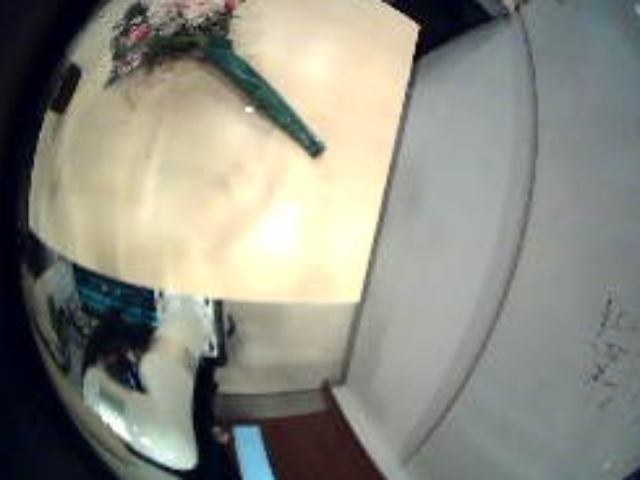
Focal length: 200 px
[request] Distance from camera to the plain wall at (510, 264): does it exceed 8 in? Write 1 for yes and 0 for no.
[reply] 1
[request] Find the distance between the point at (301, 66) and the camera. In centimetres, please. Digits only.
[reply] 28.7
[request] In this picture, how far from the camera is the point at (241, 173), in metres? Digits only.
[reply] 0.319
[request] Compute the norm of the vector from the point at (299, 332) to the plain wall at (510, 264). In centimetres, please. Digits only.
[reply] 120.3
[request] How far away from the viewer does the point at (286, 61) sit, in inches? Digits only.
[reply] 11.0
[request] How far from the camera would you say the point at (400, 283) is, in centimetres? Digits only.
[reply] 92.0
